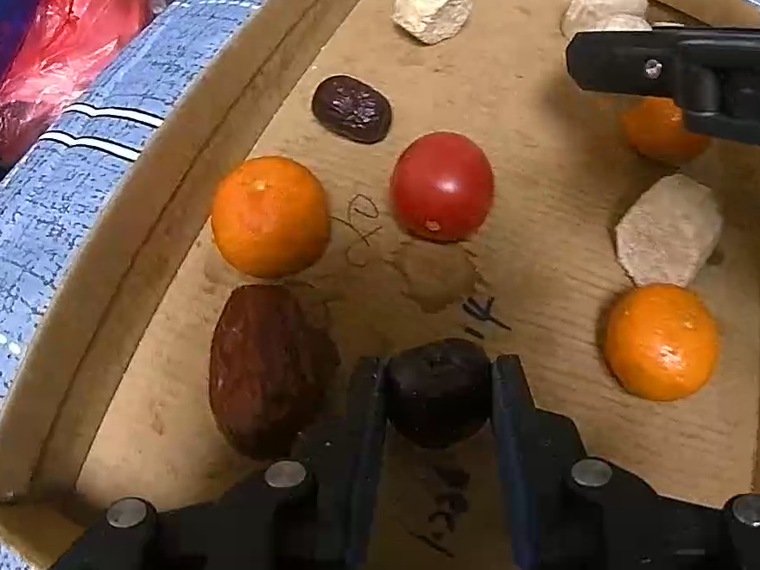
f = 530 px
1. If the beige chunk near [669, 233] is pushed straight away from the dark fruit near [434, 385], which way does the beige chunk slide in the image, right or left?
Right.
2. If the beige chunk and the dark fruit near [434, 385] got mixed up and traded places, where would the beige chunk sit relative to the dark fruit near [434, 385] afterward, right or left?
Left.
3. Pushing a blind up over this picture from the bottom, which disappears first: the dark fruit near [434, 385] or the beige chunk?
The dark fruit.
